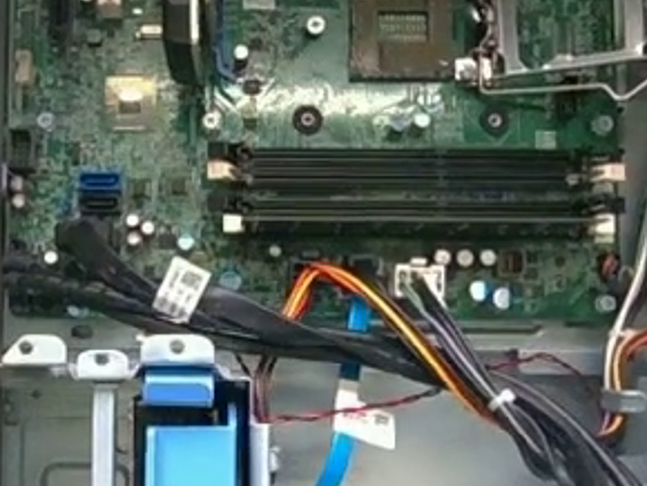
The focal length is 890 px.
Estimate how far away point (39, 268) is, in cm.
31.5
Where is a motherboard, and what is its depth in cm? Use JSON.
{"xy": [320, 3], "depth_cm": 35.7}
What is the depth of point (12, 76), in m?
0.36
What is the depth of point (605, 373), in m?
0.34
